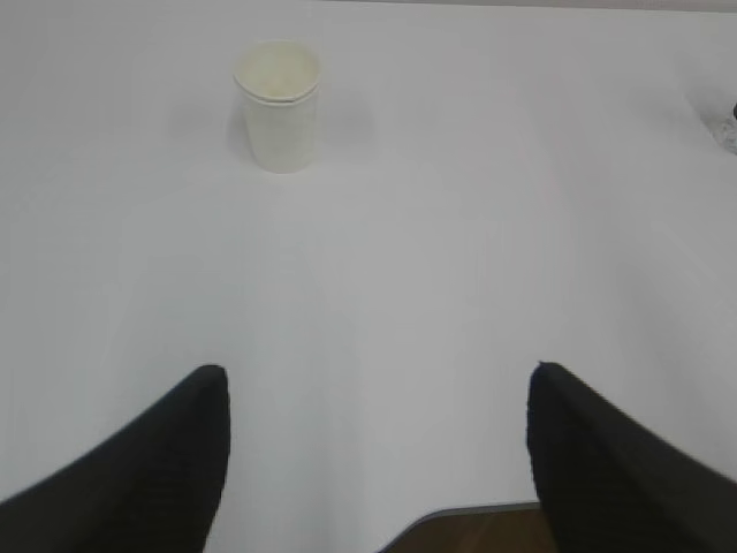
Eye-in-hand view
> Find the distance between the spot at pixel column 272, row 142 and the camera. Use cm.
46 centimetres
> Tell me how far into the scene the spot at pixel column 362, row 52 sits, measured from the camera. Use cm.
61 centimetres
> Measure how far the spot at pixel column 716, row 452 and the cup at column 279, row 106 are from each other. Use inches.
15 inches
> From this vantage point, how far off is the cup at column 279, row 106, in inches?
17 inches
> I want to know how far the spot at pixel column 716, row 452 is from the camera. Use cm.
37 centimetres
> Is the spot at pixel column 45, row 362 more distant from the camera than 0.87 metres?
nope
